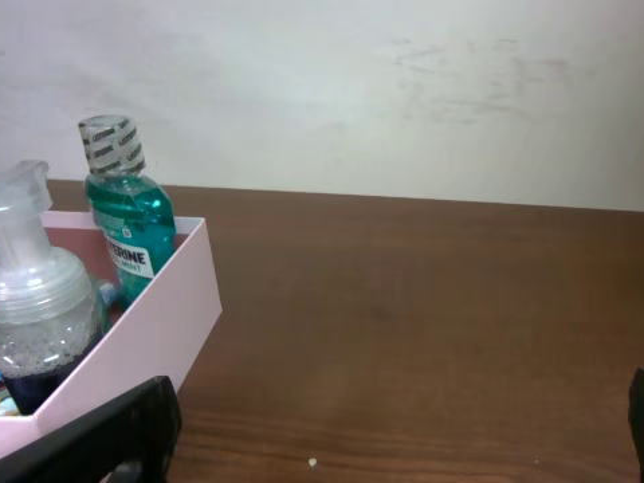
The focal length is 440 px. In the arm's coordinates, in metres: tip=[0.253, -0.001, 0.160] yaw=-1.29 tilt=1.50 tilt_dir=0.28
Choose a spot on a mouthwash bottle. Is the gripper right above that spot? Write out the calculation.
Mouthwash bottle: at (130, 203)
Going straight down, the gripper lands: below the picture
Offset right in the picture: about -0.175 m
Offset up in the picture: about 0.202 m
Picture right, in the arm's axes = (cos(yaw), sin(yaw)) = (cos(-1.29), sin(-1.29)) = (0.277, -0.961)
Picture up, in the arm's axes = (-sin(yaw), cos(yaw)) = (0.961, 0.277)
Move = offset right * picture right + offset up * picture up = -0.175 * (0.277, -0.961) + 0.202 * (0.961, 0.277) = (0.146, 0.224) m
Target = tip + move = (0.253, -0.001) + (0.146, 0.224) = (0.399, 0.223) m
Distance to move = sqrt(0.146^2 + 0.224^2) = 0.267 m
Lined up (within 0.02 m)? 0.267 >= 0.02, so no
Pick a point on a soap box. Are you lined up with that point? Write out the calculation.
Soap box: at (148, 348)
Going straight down, the gripper lands: below the picture
Offset right in the picture: about -0.145 m
Offset up in the picture: about 0.136 m
Picture right, in the arm's axes = (cos(yaw), sin(yaw)) = (cos(-1.29), sin(-1.29)) = (0.277, -0.961)
Picture up, in the arm's axes = (-sin(yaw), cos(yaw)) = (0.961, 0.277)
Move = offset right * picture right + offset up * picture up = -0.145 * (0.277, -0.961) + 0.136 * (0.961, 0.277) = (0.091, 0.177) m
Target = tip + move = (0.253, -0.001) + (0.091, 0.177) = (0.344, 0.176) m
Distance to move = sqrt(0.091^2 + 0.177^2) = 0.199 m
Lined up (within 0.02 m)? 0.199 >= 0.02, so no
